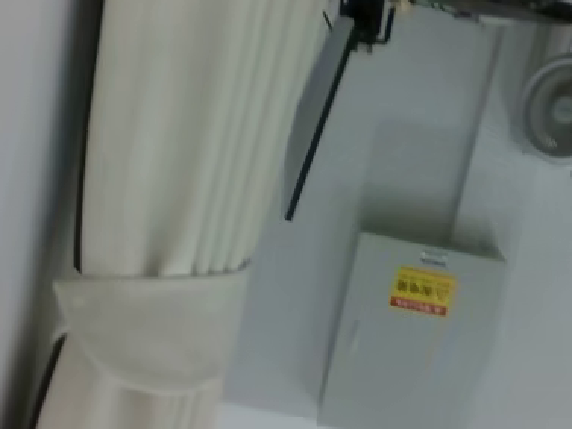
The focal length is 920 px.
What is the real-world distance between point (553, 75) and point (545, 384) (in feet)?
4.435

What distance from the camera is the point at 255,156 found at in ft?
2.623

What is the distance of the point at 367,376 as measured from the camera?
3511mm

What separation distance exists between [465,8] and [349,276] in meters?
1.787

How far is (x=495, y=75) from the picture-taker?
10.698ft

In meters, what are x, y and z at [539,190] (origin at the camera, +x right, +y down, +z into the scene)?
(0.922, -0.089, 3.331)

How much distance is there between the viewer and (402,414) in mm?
3533

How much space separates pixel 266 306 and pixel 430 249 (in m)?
0.659

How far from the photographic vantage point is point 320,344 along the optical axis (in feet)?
11.555

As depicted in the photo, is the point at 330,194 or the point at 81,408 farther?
the point at 330,194

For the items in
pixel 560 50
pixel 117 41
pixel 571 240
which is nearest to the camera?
pixel 117 41

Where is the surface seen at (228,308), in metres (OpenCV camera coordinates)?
(-0.052, 0.085, 0.831)

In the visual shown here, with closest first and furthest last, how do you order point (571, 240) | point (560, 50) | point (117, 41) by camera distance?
point (117, 41) < point (560, 50) < point (571, 240)

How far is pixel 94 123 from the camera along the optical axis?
2.413 ft

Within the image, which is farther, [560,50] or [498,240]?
[498,240]

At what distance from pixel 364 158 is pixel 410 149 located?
0.554ft

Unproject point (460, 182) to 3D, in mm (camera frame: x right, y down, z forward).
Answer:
(638, -117, 3352)

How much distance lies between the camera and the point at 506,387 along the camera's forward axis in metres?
3.495

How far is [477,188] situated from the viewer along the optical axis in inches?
131.80

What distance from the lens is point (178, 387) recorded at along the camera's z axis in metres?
0.799

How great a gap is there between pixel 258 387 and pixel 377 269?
0.666 metres

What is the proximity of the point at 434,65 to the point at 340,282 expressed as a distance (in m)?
0.875

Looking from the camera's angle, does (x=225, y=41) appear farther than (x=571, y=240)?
No
